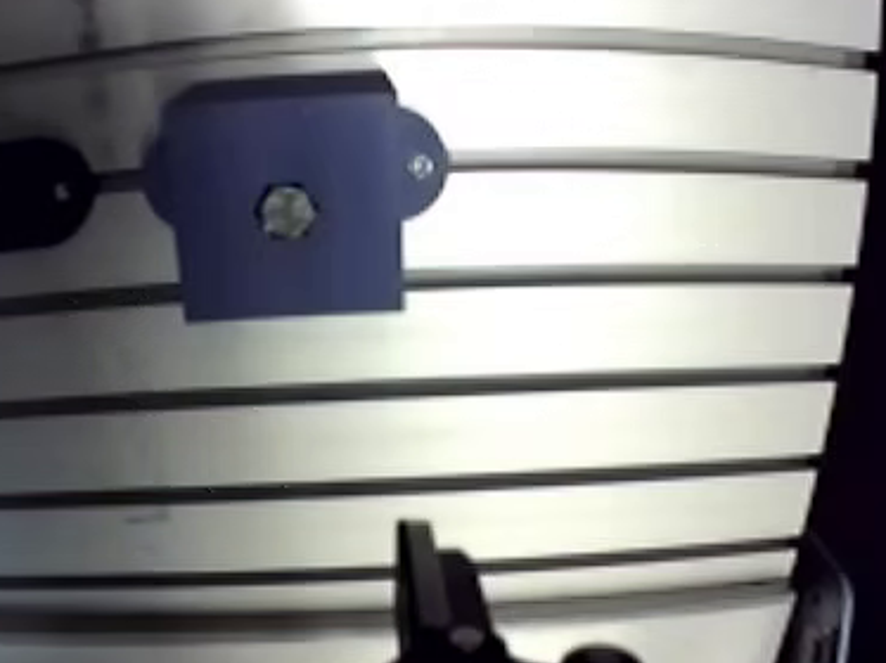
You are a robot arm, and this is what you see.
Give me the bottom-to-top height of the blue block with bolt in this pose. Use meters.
0.071 m
